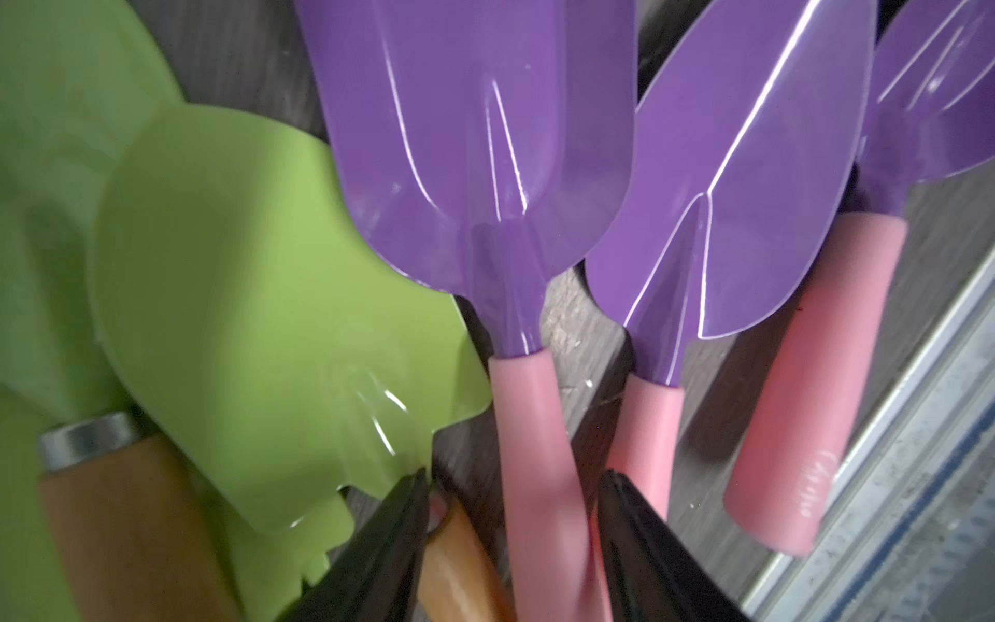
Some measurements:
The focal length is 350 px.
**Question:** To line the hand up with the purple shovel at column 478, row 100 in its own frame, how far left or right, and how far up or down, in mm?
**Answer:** 7 millimeters to the left / 90 millimeters up

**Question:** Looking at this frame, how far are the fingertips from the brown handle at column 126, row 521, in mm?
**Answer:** 86 millimeters

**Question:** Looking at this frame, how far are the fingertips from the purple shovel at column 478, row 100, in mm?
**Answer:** 96 millimeters

